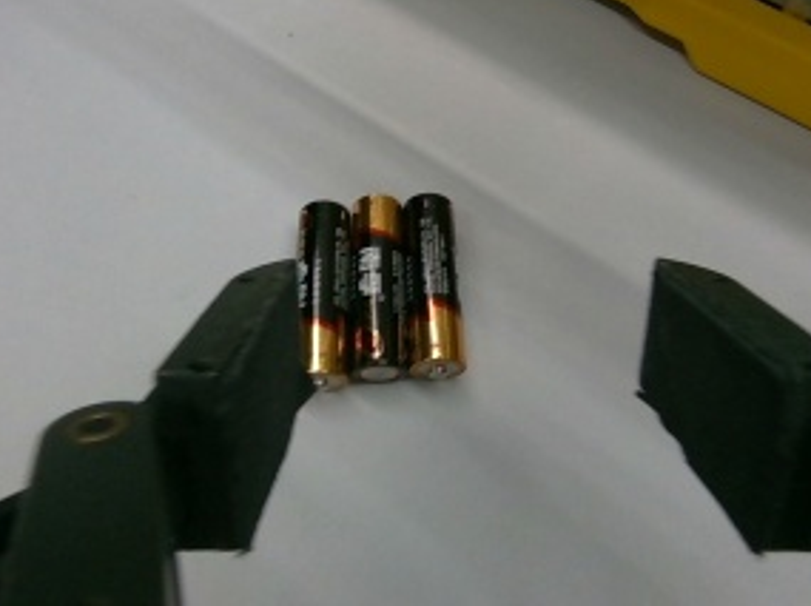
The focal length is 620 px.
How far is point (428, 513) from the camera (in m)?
0.139
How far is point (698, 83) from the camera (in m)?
0.216
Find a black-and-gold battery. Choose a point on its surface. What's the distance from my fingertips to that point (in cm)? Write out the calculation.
Where the fingertips would meet: at (469, 300), depth ≈ 11.2 cm
Black-and-gold battery: at (377, 291), depth ≈ 15.8 cm
Ahead = object depth − fingertip depth = 15.8 − 11.2 = 4.6 cm
Right of the fingertips ≈ -2.0 cm
Down from the fingertips ≈ 0.1 cm
Distance = √(ahead² + right² + down²) = √(4.6² + (-2.0)² + 0.1²) = 5.0 cm
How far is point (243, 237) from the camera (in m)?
0.173
